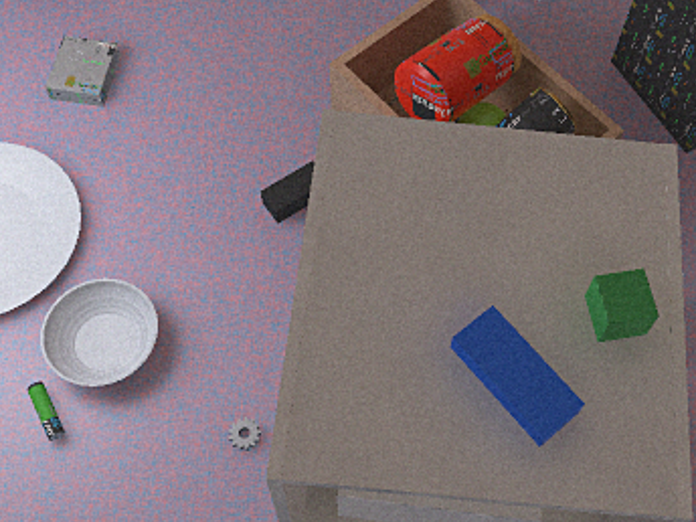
Operator: Which sits in front relative to the camera, the bowl at (100, 332) or the spot at pixel (361, 353)?
Robot: spot at pixel (361, 353)
Operator: The spot at pixel (59, 425): more than 2.6 metres from the lens or not?
Robot: Nope.
Operator: At what distance from the camera does the battery at (45, 411) appear, in meters?
Robot: 1.174
Operator: Please determine how far apart the spot at pixel (59, 425) and the battery at (45, 411) are. [meters]
Robot: 0.022
Operator: how far is it the spot at pixel (15, 219) to the bowl at (100, 332)
[meters]
Robot: 0.187
Operator: How far from the camera would you say the spot at pixel (626, 203) is, in meters?
Robot: 0.743
